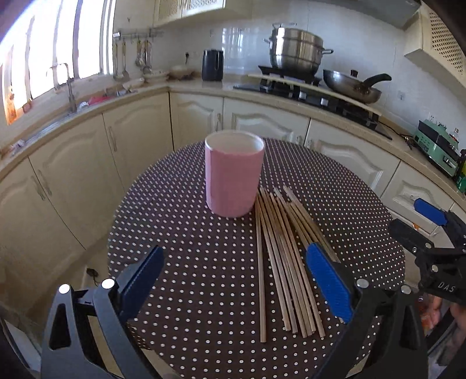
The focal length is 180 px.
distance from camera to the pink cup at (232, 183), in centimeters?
About 22.8 centimeters
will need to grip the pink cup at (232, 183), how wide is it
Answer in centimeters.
About 7.3 centimeters
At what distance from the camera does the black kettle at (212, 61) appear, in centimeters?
About 87.6 centimeters
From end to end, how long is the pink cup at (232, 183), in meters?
About 0.125 meters
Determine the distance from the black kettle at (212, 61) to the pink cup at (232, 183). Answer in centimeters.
About 104.9 centimeters
